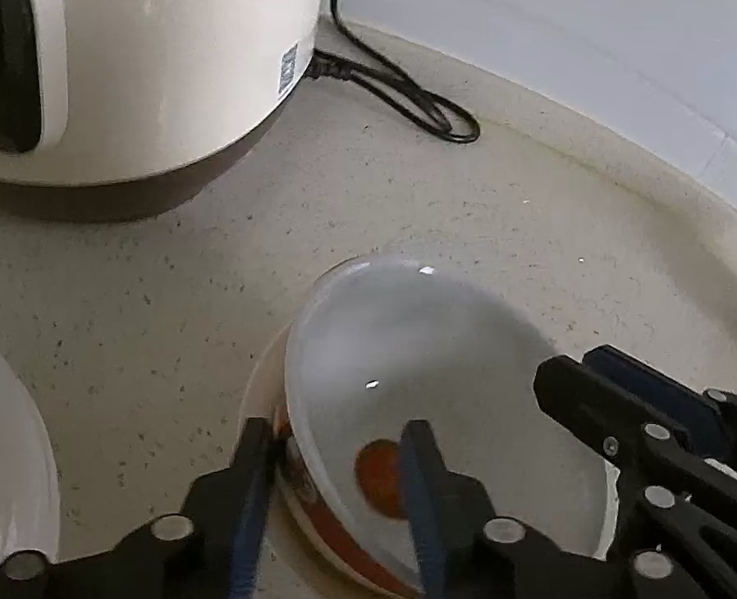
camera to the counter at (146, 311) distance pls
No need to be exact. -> Approximately 211 millimeters.
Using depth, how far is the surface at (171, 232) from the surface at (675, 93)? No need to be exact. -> Somewhere around 422 millimeters.
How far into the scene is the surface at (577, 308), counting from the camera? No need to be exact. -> The camera is 287 millimeters from the surface at (577, 308).
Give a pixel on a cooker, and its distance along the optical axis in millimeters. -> (113, 7), 153 millimeters
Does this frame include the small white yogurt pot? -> No
